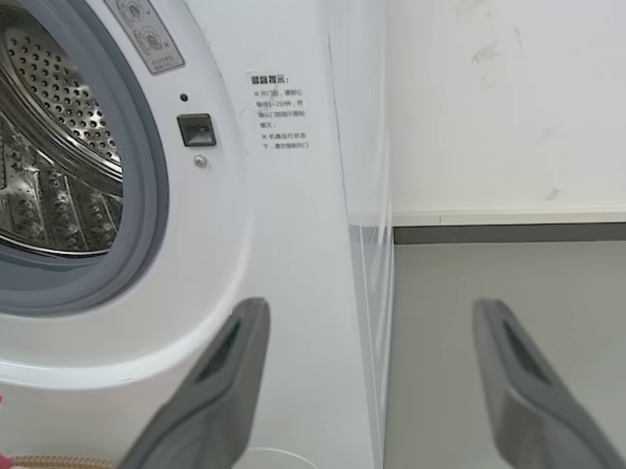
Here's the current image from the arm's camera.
closest between point column 405, row 196 and point column 354, row 111	Point column 354, row 111
point column 310, row 224 vs point column 133, row 269 farther	Point column 133, row 269
estimated depth of point column 614, row 325	78.0 cm
depth reading for point column 487, row 220	99.1 cm
point column 95, row 146 distance to camera	83.5 cm
distance between point column 405, row 196 and point column 133, row 269	66.2 cm
Euclidean distance point column 354, row 111 to point column 310, row 224	9.9 cm
